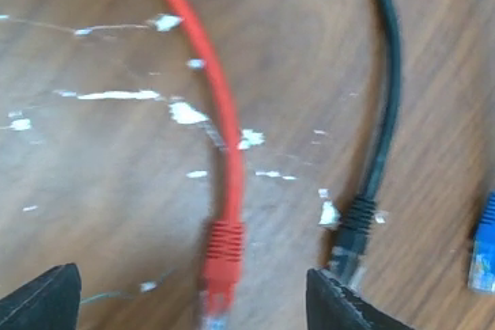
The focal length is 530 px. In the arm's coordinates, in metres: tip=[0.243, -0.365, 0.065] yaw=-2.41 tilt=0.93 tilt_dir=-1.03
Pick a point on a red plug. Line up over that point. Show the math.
Red plug: pixel (222, 266)
Spot straight below the gripper: (164, 268)
Error right in the picture ≈ 0.021 m
Error up in the picture ≈ 0.000 m
Picture right, in the arm's axes = (cos(yaw), sin(yaw)) = (cos(-2.41), sin(-2.41)) = (-0.744, -0.668)
Picture up, in the arm's axes = (-sin(yaw), cos(yaw)) = (0.668, -0.744)
Move = error right × picture right + error up × picture up = 0.021 × (-0.744, -0.668) + 0.000 × (0.668, -0.744) = (-0.016, -0.014) m
Target = tip + move = (0.243, -0.365) + (-0.016, -0.014) = (0.227, -0.379) m
Distance to move = √((-0.016)² + (-0.014)²) = 0.021 m
Lined up before the move (within 0.02 m)? 0.021 ≥ 0.02, so no
